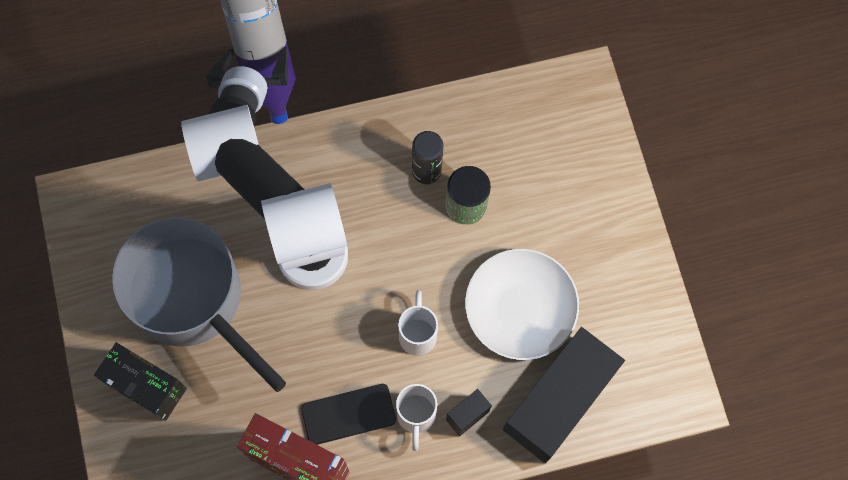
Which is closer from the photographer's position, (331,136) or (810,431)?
(331,136)

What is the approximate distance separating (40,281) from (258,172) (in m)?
1.189

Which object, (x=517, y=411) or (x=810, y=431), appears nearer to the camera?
(x=517, y=411)

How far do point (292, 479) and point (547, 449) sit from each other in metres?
0.411

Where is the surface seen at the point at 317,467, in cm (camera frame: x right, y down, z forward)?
(-16.1, 34.3, 186.3)

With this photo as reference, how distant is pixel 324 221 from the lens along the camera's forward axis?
1.719m

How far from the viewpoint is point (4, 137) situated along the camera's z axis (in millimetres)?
2871

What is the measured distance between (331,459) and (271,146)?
24.84 inches

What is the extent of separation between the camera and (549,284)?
2148mm

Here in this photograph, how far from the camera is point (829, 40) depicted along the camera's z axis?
9.745 feet

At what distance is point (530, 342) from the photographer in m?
2.121

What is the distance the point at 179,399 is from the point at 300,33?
1161 millimetres

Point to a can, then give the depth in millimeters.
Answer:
[467, 195], 2089 millimeters

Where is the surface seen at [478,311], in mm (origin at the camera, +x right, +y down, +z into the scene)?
(94, 123, 2128)

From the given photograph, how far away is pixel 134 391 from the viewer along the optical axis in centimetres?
200.8

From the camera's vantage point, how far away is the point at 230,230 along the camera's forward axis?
2.180m

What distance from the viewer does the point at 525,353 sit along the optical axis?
2100 millimetres

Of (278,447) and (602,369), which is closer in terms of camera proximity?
(278,447)
